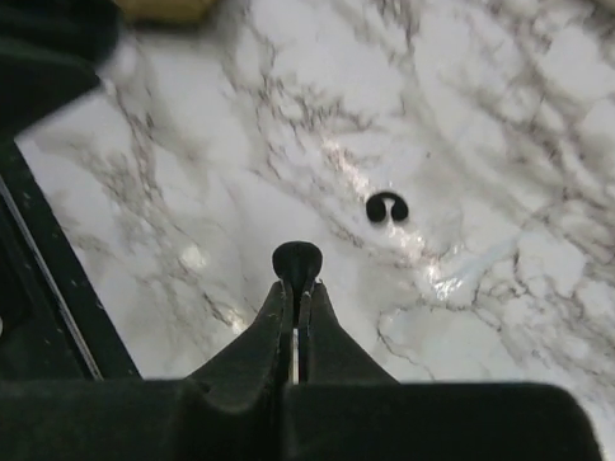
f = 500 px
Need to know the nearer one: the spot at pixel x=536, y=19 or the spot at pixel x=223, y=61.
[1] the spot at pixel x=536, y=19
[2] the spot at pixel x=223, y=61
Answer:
1
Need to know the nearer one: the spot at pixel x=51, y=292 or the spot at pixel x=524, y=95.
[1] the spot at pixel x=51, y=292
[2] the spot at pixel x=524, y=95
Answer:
2
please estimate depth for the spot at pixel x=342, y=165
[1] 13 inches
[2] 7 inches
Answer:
1
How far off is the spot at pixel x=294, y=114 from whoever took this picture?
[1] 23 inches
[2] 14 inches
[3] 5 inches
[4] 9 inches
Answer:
2
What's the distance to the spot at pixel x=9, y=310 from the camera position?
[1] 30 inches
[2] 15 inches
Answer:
2
